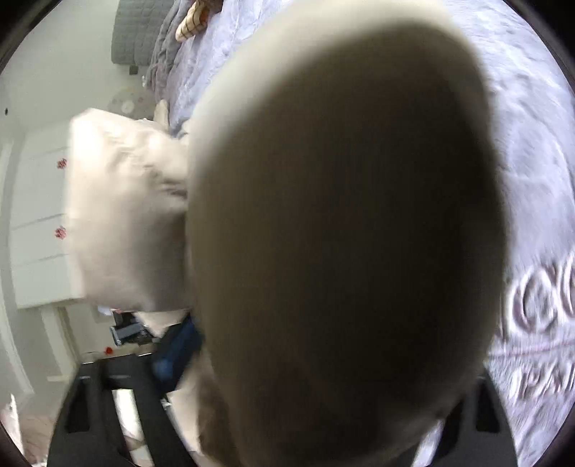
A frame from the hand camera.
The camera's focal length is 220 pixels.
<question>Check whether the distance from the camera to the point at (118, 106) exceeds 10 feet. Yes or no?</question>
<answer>no</answer>
